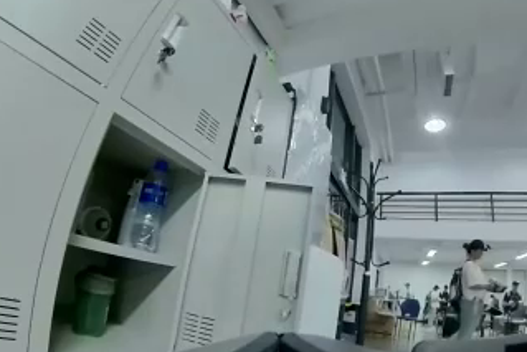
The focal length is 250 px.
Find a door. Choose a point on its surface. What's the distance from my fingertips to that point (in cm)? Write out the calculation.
Where the fingertips would meet: pixel (286, 328), depth ≈ 11.0 cm
Door: pixel (270, 265), depth ≈ 49.6 cm
Ahead = object depth - fingertip depth = 49.6 - 11.0 = 38.6 cm
Right of the fingertips ≈ -0.7 cm
Down from the fingertips ≈ 5.1 cm
Total distance = √(ahead² + right² + down²) = √(38.6² + (-0.7)² + 5.1²) = 38.9 cm
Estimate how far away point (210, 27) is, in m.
0.543
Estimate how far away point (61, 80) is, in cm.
28.5
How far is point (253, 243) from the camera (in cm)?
50.9
